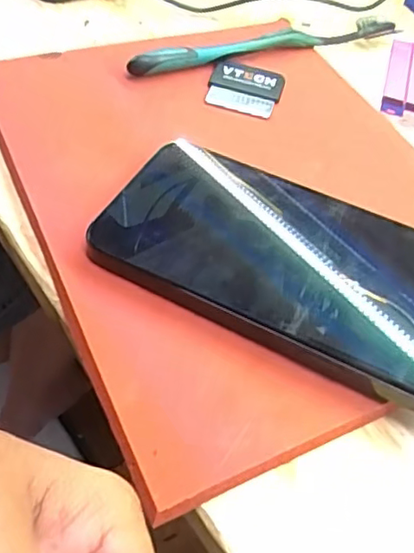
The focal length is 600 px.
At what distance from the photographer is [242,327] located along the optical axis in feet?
0.731

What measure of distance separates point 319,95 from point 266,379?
0.585 feet

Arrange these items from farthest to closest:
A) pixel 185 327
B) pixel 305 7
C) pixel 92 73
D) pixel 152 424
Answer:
pixel 305 7 > pixel 92 73 > pixel 185 327 > pixel 152 424

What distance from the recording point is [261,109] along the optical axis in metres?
0.316

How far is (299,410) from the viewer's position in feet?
0.697

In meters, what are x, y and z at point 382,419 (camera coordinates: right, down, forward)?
(0.063, 0.051, 0.219)

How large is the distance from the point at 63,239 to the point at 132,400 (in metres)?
0.075

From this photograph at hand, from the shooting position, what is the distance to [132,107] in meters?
0.303

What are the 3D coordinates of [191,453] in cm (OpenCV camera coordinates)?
(-0.5, 5.7, 19.8)

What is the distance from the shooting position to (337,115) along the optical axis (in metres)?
0.315

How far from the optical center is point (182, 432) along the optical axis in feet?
0.664

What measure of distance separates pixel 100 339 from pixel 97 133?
11.4 cm

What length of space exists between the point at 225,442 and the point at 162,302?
6.1 centimetres

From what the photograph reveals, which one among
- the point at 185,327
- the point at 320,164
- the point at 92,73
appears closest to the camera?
the point at 185,327

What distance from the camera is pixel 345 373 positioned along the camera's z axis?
21.3 cm

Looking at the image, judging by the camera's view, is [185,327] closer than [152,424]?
No

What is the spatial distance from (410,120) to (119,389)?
23.0 centimetres

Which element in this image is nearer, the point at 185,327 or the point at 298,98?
the point at 185,327

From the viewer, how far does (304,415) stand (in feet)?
0.693

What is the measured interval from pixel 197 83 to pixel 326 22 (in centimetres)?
11.9

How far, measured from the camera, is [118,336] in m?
0.224

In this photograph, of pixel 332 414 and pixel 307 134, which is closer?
pixel 332 414

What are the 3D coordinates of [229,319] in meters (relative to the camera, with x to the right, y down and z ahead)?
(0.008, 0.016, 0.224)
